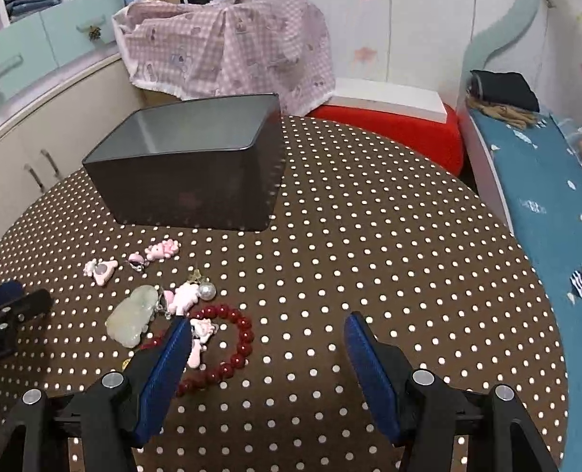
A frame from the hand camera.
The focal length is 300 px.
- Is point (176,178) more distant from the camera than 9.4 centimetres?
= yep
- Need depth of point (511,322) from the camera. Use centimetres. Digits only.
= 14.7
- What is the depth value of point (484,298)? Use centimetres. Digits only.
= 16.2
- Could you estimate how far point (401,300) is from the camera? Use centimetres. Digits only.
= 16.8
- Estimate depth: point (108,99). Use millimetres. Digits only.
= 800
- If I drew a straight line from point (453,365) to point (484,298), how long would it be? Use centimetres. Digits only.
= 5.4
